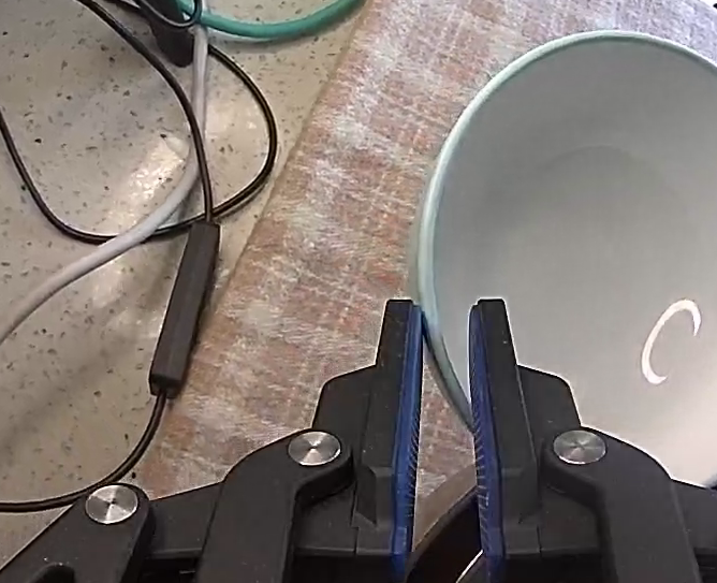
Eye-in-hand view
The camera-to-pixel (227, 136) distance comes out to 280 mm.
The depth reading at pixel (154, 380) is 221 mm.
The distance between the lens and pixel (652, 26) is 307 mm.
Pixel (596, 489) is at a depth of 75 mm.
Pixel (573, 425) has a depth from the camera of 89 mm.
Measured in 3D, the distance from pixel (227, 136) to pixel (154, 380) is 115 mm.
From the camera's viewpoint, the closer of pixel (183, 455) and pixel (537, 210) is pixel (537, 210).
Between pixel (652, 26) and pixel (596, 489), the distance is 312 mm.
